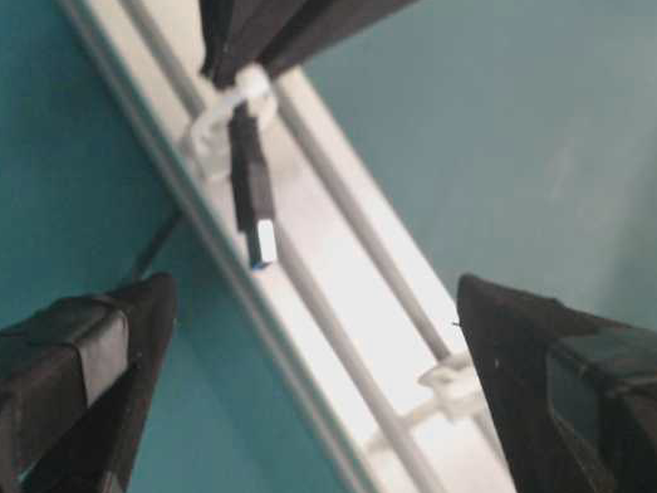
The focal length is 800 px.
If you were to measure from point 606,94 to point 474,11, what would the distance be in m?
0.072

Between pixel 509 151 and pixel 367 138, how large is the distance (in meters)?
0.064

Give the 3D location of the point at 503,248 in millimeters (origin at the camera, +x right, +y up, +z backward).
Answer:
(70, -1, -320)

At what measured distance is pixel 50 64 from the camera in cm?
30.0

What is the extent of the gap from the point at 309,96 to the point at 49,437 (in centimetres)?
21.1

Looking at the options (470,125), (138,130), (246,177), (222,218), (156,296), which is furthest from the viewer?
(470,125)

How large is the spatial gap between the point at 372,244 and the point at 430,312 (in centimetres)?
3.1

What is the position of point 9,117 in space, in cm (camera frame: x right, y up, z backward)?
(-11.4, 4.6, -28.7)

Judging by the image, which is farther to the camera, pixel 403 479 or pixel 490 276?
pixel 490 276

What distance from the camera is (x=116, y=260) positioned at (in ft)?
0.910

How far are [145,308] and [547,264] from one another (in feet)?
0.719

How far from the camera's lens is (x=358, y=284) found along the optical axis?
267 mm

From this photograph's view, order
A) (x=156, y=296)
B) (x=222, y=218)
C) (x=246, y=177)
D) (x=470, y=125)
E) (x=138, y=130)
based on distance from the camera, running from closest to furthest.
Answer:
(x=156, y=296) → (x=246, y=177) → (x=222, y=218) → (x=138, y=130) → (x=470, y=125)

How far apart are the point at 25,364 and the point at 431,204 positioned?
0.781ft

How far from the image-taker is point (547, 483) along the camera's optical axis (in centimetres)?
12.6

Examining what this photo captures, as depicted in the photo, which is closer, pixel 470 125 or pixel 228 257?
pixel 228 257

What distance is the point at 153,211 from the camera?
0.947 ft

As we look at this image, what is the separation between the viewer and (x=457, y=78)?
0.348 meters

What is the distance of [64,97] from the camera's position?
296mm

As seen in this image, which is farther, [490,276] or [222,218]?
[490,276]

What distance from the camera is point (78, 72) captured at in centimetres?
30.2

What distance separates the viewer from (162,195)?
0.292 meters

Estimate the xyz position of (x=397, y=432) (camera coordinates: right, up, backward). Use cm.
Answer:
(2.2, -5.8, -25.1)
